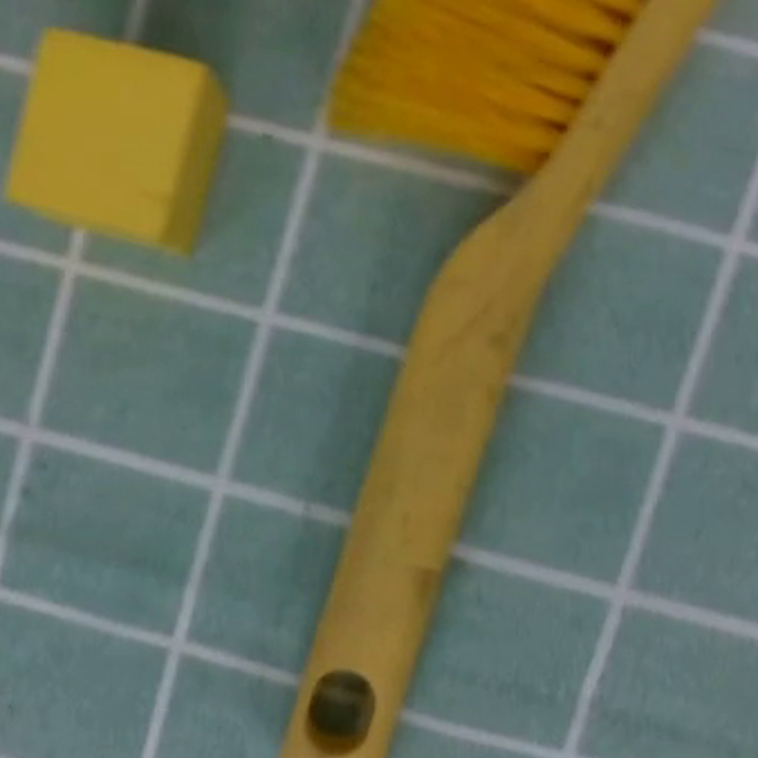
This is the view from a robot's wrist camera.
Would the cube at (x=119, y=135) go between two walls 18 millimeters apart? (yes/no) No
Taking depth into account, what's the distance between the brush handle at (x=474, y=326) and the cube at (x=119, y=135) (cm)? 8.5 centimeters or so.
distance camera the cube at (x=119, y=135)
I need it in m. It's 0.281 meters away.
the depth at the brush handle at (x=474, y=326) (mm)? Close to 292 millimeters.
